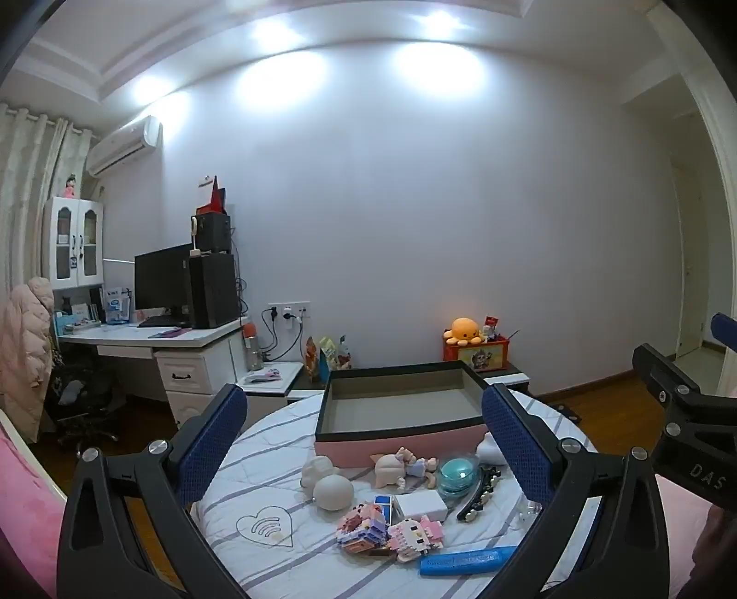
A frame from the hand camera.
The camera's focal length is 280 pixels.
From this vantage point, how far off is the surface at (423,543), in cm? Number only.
18.6
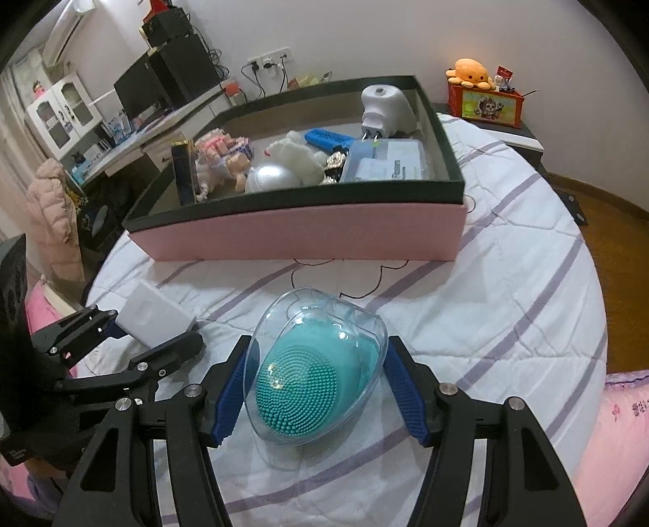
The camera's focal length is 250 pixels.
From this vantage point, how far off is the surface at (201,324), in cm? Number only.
16.5
